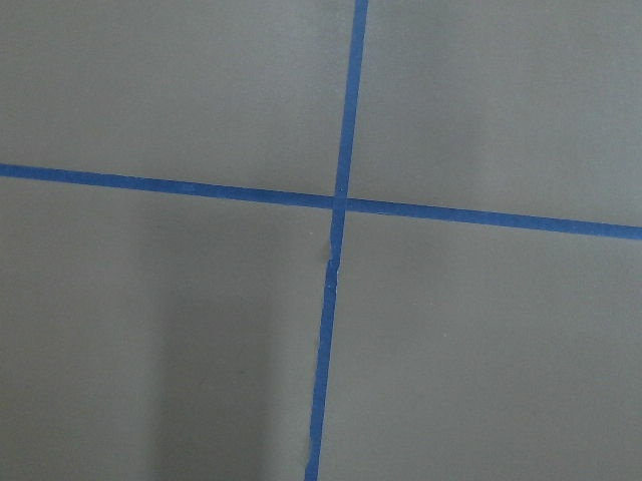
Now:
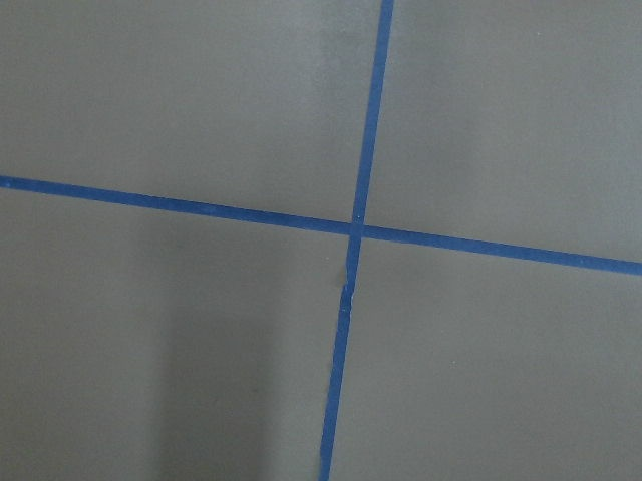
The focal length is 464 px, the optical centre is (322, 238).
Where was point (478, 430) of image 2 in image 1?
[472, 405]
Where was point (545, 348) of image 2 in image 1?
[538, 318]
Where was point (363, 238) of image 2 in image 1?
[347, 212]
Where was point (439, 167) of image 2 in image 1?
[424, 135]
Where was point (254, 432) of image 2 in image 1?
[242, 413]
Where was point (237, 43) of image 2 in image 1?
[210, 15]
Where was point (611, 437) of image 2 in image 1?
[610, 408]
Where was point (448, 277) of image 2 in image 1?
[436, 248]
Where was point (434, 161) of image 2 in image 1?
[418, 129]
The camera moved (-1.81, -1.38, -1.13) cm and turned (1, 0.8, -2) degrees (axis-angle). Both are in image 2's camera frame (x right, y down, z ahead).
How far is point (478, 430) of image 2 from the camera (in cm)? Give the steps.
Same point in image 1: (472, 405)
Lens distortion: small
With the camera's turn undone = (472, 405) rotated by (-1, -0.8, 2) degrees = (460, 419)
Parallax in x = 460 - 478 = -18 px
Pixels from centre = 460 - 322 = 138 px
Depth = (focal length · move right - pixels from centre · move ahead) / parallax = (464 · (-1.81) - 138 · (-1.13)) / (-18) = (-839.84 - (-155.94)) / (-18) = -683.9 / (-18) = 38.0 cm
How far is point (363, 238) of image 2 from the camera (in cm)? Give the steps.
Same point in image 1: (347, 212)
Lens distortion: small
With the camera's turn undone = (347, 212) rotated by (-1, -0.8, 2) degrees = (341, 221)
Parallax in x = 341 - 363 = -22 px
Pixels from centre = 341 - 322 = 19 px
Depth = (focal length · move right - pixels from centre · move ahead) / parallax = (464 · (-1.81) - 19 · (-1.13)) / (-22) = (-839.84 - (-21.47)) / (-22) = -818.37 / (-22) = 37.2 cm
